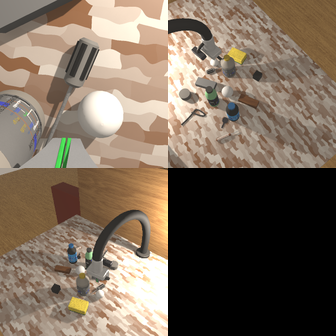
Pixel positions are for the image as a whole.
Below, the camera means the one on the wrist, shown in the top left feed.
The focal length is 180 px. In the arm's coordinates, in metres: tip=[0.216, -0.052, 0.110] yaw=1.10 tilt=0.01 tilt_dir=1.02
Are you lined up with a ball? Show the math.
Ball: at (100, 114)
Going straight down, the gripper lands at: (74, 91)
Error right in the image ≈ 0.023 m
Error up in the image ≈ -0.007 m
Image right, in the arm's axes = (cos(yaw), sin(yaw)) = (cos(1.10), sin(1.10)) = (0.454, 0.891)
Image up, in the arm's axes = (-sin(yaw), cos(yaw)) = (-0.891, 0.454)
Move = error right · image right + error up · image up = 0.023 · (0.454, 0.891) + (-0.007) · (-0.891, 0.454) = (0.017, 0.017) m
New position = tip + move = (0.216, -0.052) + (0.017, 0.017) = (0.233, -0.035) m
Length of the move = √(0.017² + 0.017²) = 0.024 m
Lined up (within 0.02 m)? 0.024 ≥ 0.02, so no
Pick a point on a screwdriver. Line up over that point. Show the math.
Screwdriver: at (77, 72)
Going straight down, the gripper lands at: (74, 91)
Error right in the image ≈ 0.003 m
Error up in the image ≈ 0.025 m
Image right, in the arm's axes = (cos(yaw), sin(yaw)) = (cos(1.10), sin(1.10)) = (0.454, 0.891)
Image up, in the arm's axes = (-sin(yaw), cos(yaw)) = (-0.891, 0.454)
Move = error right · image right + error up · image up = 0.003 · (0.454, 0.891) + 0.025 · (-0.891, 0.454) = (-0.021, 0.014) m
New position = tip + move = (0.216, -0.052) + (-0.021, 0.014) = (0.195, -0.038) m
Length of the move = √((-0.021)² + 0.014²) = 0.025 m
Already lined up (within 0.02 m)? 0.025 ≥ 0.02, so no
